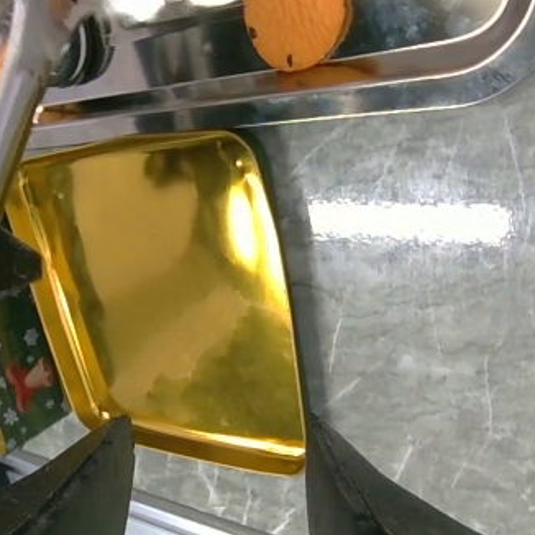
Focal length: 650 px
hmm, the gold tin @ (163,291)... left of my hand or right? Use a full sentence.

Relative to my fingers, the gold tin @ (163,291) is on my left.

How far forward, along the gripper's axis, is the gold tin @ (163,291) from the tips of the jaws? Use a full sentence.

Ignoring sideways offset, the gold tin @ (163,291) is ahead of the fingertips along the tool axis by 16.7 cm.

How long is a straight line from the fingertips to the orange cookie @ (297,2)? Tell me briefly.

Distance from the fingertips to the orange cookie @ (297,2): 16.9 cm.

